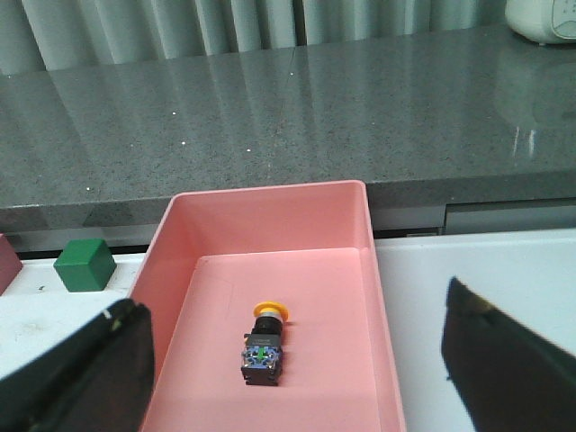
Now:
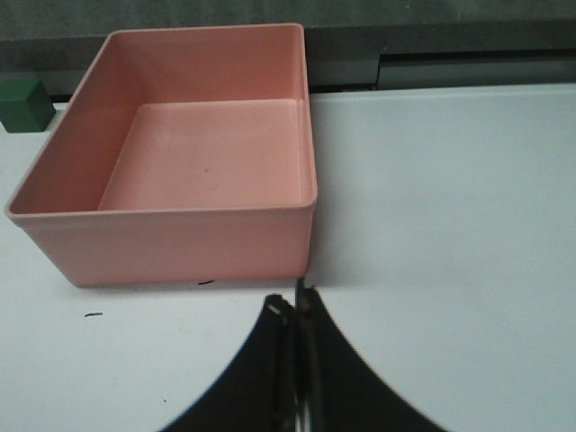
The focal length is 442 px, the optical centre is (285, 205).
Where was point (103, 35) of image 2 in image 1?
[167, 197]
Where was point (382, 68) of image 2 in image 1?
[449, 215]
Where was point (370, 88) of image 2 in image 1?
[436, 233]
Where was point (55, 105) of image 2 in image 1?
[115, 258]
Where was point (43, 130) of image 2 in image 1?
[103, 288]
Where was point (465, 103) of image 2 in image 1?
[547, 253]
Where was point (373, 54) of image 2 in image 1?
[438, 203]
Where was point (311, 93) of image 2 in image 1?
[375, 240]
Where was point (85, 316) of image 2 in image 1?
out of view
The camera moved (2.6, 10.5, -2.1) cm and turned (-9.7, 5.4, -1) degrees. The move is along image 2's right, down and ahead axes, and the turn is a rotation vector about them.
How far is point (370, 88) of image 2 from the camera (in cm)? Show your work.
In image 1: (436, 233)
Lens distortion: small
Without the rotation = (436, 233) rotated by (9.7, -5.4, 1) degrees = (391, 160)
Disparity in y = 160 − 88 = 72 px
Pixels from centre = 160 − 205 = -45 px
Depth = (focal length × move down − pixels from centre × move ahead) / disparity = (442 × 10.5 − (-45) × (-2.1)) / 72 = (4641 − 94.5) / 72 = 4546.5 / 72 = 63.1 cm
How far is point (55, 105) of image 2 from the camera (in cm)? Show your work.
In image 1: (115, 258)
Lens distortion: small
Without the rotation = (115, 258) rotated by (9.7, -5.4, 1) degrees = (66, 180)
Disparity in y = 180 − 105 = 75 px
Pixels from centre = 180 − 205 = -25 px
Depth = (focal length × move down − pixels from centre × move ahead) / disparity = (442 × 10.5 − (-25) × (-2.1)) / 75 = (4641 − 52.5) / 75 = 4588.5 / 75 = 61.2 cm
